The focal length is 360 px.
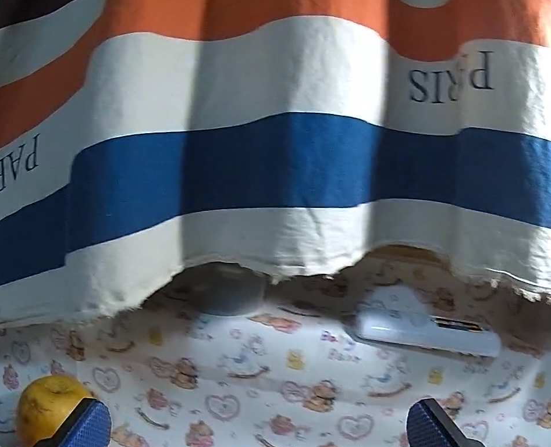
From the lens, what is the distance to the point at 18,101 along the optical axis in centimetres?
27.8

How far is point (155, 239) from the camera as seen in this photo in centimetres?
23.8

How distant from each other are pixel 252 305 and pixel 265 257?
105mm

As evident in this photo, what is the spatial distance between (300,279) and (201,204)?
0.175 m

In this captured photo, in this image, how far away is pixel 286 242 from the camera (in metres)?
0.239

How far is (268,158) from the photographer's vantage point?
0.797 ft

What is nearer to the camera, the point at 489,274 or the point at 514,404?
the point at 489,274

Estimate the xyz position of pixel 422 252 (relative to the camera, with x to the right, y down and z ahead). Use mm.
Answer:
(186, 31, 427)

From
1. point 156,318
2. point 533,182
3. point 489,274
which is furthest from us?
point 156,318

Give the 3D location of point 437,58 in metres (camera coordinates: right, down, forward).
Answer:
(0.155, -0.168, 0.299)

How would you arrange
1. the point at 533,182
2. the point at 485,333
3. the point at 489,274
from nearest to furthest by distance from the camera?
the point at 533,182, the point at 489,274, the point at 485,333

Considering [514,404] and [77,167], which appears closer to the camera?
[77,167]

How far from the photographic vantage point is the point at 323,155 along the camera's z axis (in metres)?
0.235

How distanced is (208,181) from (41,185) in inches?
6.00

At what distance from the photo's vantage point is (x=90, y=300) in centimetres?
20.7

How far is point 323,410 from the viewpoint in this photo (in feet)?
0.982

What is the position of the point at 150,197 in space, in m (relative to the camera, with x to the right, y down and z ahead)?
(-0.084, -0.020, 0.234)

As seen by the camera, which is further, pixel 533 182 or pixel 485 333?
pixel 485 333

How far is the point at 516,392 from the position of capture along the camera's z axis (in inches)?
10.85

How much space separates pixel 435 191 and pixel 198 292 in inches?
9.66

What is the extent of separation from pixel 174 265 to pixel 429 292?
296 millimetres

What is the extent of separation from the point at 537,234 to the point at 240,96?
24.2cm

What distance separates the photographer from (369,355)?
0.290 meters
